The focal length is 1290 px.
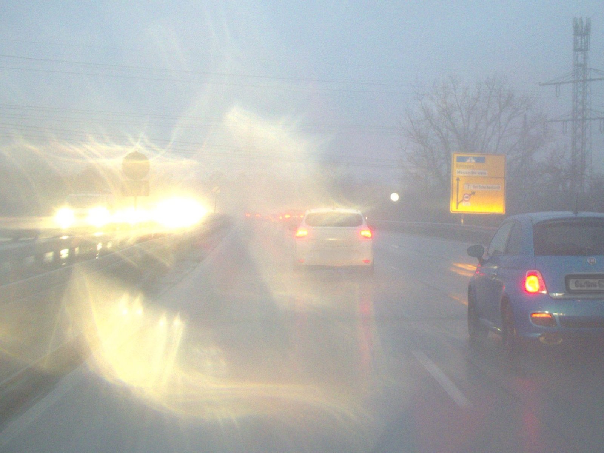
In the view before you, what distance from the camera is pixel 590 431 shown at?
37.8 ft

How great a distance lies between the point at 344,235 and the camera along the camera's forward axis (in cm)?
2613

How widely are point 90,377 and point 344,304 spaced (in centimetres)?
1489

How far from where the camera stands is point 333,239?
2609 centimetres

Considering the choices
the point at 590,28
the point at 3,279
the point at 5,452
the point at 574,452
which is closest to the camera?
the point at 5,452

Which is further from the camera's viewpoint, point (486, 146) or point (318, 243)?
point (486, 146)

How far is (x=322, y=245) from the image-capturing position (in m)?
26.1

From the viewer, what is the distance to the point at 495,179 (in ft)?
232

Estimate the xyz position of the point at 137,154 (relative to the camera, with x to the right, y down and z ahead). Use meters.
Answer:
(-4.40, -1.92, 34.70)

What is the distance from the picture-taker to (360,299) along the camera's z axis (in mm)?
26236

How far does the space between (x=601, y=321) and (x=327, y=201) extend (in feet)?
48.7

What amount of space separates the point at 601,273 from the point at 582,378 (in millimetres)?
949

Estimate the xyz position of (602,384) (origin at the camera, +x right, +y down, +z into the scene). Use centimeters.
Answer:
(268, 140, 1154)

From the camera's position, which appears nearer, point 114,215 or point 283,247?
point 283,247

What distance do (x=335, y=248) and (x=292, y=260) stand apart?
93 cm

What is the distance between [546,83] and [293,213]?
152 feet

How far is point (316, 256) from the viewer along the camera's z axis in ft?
85.8

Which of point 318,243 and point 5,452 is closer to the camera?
point 5,452

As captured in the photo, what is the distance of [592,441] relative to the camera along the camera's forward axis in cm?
1154

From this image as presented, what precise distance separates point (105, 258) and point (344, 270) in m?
6.85

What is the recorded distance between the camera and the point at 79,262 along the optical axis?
19.4 m

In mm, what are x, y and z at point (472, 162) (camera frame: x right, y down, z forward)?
(9337, -3503, 70696)

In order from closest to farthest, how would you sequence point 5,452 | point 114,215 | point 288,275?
point 5,452 < point 288,275 < point 114,215
